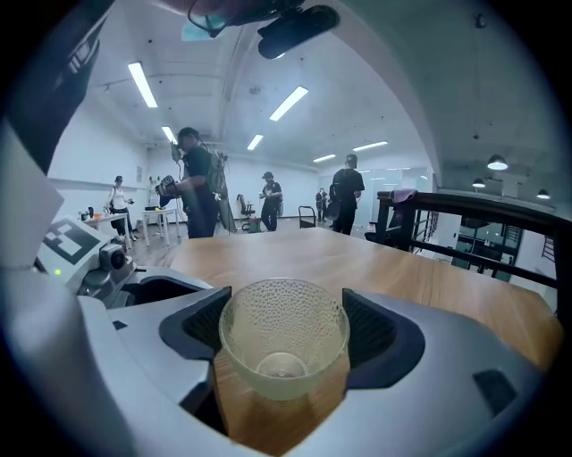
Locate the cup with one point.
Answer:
(281, 336)

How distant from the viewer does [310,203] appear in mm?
6611

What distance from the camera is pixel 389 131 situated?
10.869 ft

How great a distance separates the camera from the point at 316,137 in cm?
459.8

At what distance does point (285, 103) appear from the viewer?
2.04m

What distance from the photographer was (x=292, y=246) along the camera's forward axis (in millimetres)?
556

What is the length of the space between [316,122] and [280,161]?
2505 millimetres

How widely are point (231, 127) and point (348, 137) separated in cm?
422.9

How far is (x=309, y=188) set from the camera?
6.45 metres

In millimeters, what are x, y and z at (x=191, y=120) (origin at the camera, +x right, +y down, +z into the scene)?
(-2939, -3260, 2986)

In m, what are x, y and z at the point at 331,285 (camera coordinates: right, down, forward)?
(0.104, 0.142, 0.297)

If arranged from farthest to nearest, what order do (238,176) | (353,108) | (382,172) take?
(238,176)
(382,172)
(353,108)

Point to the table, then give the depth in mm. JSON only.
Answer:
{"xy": [403, 267], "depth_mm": 354}

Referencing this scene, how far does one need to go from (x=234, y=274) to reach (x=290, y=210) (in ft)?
20.19

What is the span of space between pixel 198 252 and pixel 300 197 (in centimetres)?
622.9

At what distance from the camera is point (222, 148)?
16.111 ft

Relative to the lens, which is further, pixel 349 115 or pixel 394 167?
pixel 394 167

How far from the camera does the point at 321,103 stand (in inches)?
108.68

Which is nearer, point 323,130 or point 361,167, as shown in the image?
point 323,130
